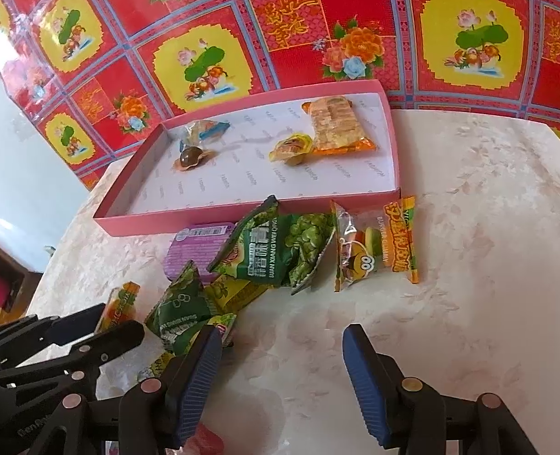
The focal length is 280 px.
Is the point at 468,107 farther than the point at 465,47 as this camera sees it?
Yes

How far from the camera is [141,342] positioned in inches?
6.88

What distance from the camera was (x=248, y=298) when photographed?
0.167 meters

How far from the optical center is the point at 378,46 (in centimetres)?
22.5

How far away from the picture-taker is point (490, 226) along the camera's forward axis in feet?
0.498

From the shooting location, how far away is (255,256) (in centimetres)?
14.9

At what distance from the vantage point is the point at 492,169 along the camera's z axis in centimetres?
17.9

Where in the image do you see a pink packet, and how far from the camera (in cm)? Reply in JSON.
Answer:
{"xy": [196, 454], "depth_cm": 8.7}

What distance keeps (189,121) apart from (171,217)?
18.2cm

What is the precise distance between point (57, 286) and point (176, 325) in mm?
239

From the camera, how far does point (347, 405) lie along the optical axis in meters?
0.118

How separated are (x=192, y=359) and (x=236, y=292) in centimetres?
7.6

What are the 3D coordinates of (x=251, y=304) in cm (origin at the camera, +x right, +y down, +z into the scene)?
(-1.8, 4.7, 17.0)

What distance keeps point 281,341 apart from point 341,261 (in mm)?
56

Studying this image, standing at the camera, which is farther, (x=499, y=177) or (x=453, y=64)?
(x=453, y=64)

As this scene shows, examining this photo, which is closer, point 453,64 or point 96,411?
point 96,411

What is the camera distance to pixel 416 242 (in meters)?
0.165

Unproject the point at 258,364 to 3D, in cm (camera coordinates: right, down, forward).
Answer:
(-1.2, 7.7, 14.5)
